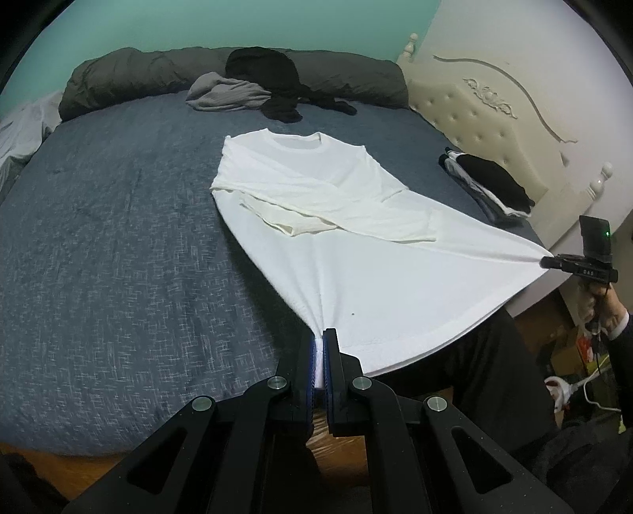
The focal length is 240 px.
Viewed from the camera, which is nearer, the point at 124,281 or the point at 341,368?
the point at 341,368

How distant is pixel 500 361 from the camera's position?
30.2 centimetres

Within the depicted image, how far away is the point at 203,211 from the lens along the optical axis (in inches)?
15.22

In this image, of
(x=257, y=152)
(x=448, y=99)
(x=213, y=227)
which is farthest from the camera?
(x=448, y=99)

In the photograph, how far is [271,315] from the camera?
0.32 meters

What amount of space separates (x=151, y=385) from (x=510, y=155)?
145.2 centimetres

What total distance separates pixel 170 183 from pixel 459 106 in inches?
51.60

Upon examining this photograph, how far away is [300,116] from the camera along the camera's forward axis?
72.8cm

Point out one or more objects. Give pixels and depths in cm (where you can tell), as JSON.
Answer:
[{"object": "white shirt", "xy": [356, 245]}, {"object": "bed", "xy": [119, 237], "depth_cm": 30.2}, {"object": "headboard", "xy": [495, 99]}]

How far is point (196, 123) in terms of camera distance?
569 mm

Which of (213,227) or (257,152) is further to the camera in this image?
(257,152)

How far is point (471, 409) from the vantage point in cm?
29.3

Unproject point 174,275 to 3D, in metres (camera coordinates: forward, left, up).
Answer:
(0.304, 0.198, -0.008)

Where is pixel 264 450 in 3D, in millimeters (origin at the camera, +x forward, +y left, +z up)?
(50, 13, -46)

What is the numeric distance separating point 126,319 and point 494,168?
109.8 cm

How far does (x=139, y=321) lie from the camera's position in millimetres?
252

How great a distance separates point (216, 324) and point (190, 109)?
0.76 metres

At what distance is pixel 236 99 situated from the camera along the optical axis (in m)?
0.64
